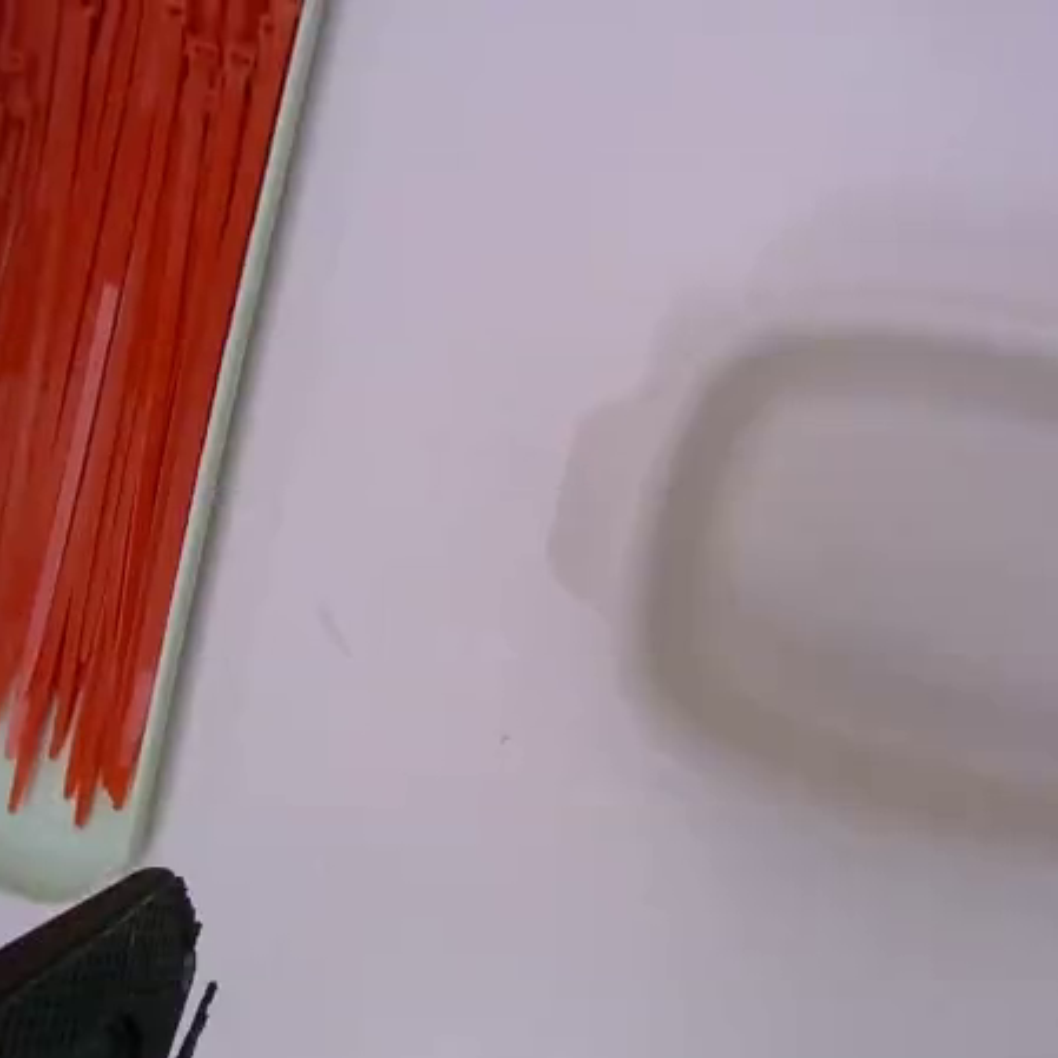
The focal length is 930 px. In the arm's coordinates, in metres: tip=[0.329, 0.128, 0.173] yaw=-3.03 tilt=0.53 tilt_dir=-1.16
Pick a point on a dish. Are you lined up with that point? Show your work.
Dish: pixel (981, 592)
Where the gripper would land: (745, 714)
Error right in the picture ≈ 0.074 m
Error up in the picture ≈ 0.039 m
Picture right, in the arm's axes = (cos(yaw), sin(yaw)) = (cos(-3.03), sin(-3.03)) = (-0.994, -0.111)
Picture up, in the arm's axes = (-sin(yaw), cos(yaw)) = (0.111, -0.994)
Move = error right · picture right + error up · picture up = 0.074 · (-0.994, -0.111) + 0.039 · (0.111, -0.994) = (-0.069, -0.047) m
Goal = tip + move = (0.329, 0.128) + (-0.069, -0.047) = (0.260, 0.081) m
Distance to move = √((-0.069)² + (-0.047)²) = 0.083 m
Lined up (within 0.02 m)? 0.083 ≥ 0.02, so no
